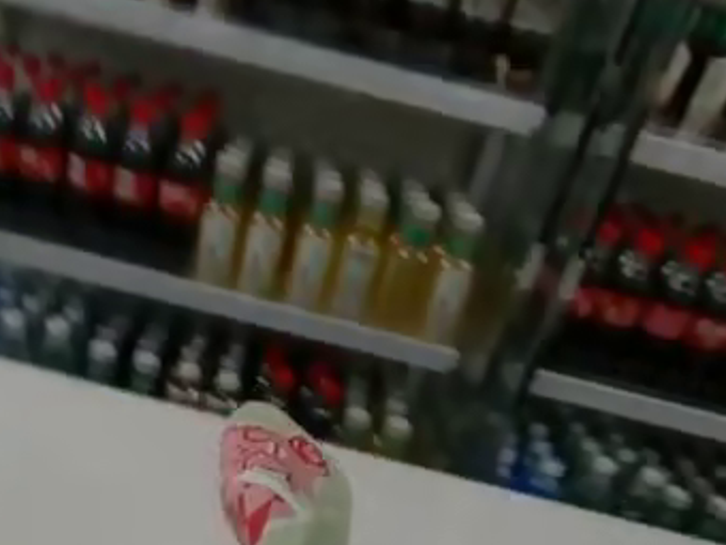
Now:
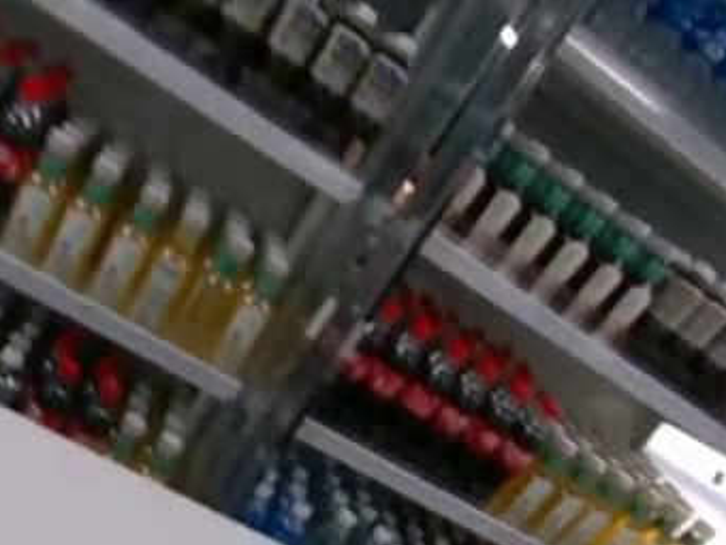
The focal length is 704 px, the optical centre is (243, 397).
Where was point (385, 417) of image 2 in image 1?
[627, 349]
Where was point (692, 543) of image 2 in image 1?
out of view
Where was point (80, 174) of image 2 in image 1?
[252, 189]
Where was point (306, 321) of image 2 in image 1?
[517, 270]
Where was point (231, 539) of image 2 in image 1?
[503, 511]
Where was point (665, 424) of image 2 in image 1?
out of view
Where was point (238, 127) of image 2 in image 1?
[394, 93]
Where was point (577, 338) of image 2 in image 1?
out of view
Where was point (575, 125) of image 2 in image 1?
out of view
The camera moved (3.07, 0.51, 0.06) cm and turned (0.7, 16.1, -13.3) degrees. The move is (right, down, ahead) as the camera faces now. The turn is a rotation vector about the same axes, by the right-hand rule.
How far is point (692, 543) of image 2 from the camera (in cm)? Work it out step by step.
Match in image 1: out of view, so can't triangulate
Depth ≈ 135.3 cm
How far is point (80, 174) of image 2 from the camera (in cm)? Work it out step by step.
Match in image 1: (252, 189)
Lens distortion: small
Corrected for the turn = (252, 189) rotated by (-0.7, -16.1, 13.3) degrees = (101, 177)
Shift in x = 101 − 80 = 21 px
Pixels from centre = 101 − 243 = -142 px
Depth = (focal length × move right − pixels from centre × move ahead) ÷ shift = (704 × 3.07 − (-142) × 0.06) ÷ 21 = (2161.28 − (-8.52)) ÷ 21 = 2169.8 ÷ 21 = 103.3 cm
